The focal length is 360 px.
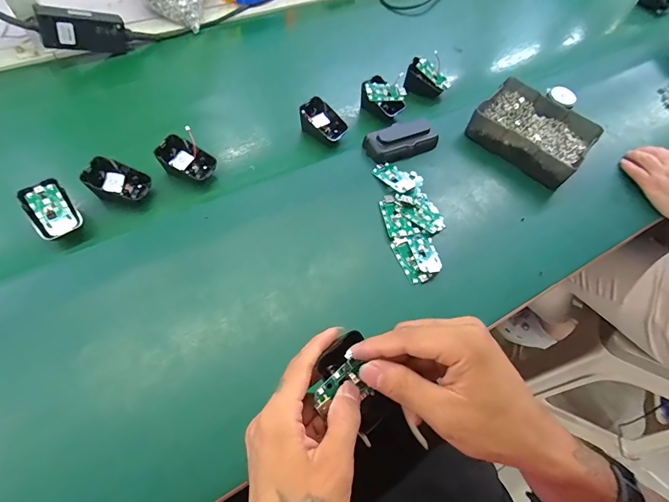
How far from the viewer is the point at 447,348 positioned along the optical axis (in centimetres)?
22.1

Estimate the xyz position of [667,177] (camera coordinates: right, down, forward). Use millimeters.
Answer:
(466, -102, 502)

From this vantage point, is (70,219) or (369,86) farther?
(369,86)

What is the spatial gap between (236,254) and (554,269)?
0.391 meters

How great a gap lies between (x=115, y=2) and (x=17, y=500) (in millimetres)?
831

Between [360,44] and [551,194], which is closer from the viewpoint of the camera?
[551,194]

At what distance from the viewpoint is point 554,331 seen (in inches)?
35.60

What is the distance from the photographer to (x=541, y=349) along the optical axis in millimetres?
976

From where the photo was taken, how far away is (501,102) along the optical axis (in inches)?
22.27

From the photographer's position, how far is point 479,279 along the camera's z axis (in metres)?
0.430

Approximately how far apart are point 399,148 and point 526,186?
0.193 m

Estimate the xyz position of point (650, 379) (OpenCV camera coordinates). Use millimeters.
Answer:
(601, 244, 683)

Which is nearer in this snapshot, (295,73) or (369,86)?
(369,86)

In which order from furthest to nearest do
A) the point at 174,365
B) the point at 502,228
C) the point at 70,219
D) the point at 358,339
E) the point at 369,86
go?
the point at 369,86, the point at 502,228, the point at 70,219, the point at 174,365, the point at 358,339

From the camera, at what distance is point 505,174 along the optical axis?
0.527 metres

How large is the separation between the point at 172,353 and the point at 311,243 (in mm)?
189

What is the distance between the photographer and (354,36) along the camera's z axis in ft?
2.568

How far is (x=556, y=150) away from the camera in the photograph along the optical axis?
514 mm

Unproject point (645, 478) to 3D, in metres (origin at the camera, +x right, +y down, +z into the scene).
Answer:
(0.843, 0.616, 0.973)

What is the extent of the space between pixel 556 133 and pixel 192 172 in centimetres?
52.5

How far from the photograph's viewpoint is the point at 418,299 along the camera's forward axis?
0.417 metres

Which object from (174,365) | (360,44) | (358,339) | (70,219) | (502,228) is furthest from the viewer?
(360,44)

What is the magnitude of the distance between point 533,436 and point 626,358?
63.9 centimetres
